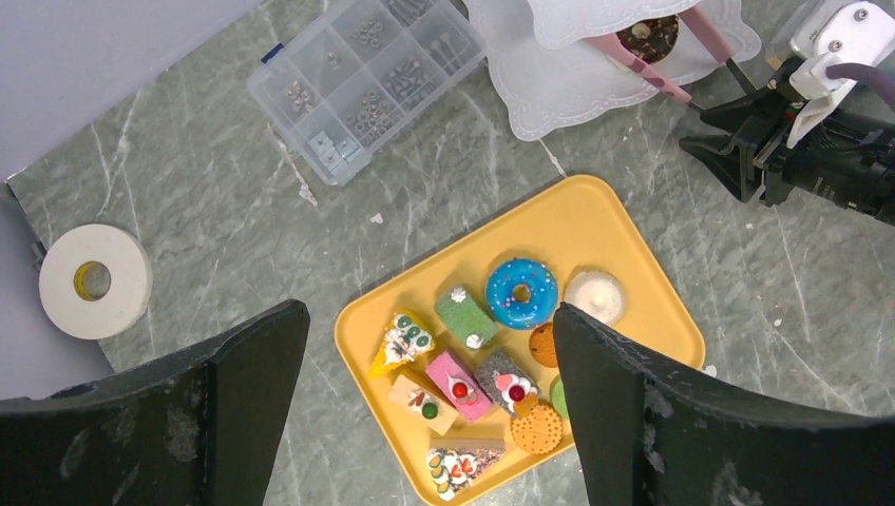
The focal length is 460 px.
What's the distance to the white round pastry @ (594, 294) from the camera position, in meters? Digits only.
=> 0.416
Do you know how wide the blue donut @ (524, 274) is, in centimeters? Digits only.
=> 6.6
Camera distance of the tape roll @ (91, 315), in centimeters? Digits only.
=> 47.3
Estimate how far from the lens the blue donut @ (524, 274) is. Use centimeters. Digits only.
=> 42.0
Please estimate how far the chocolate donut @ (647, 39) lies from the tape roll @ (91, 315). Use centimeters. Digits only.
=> 62.2
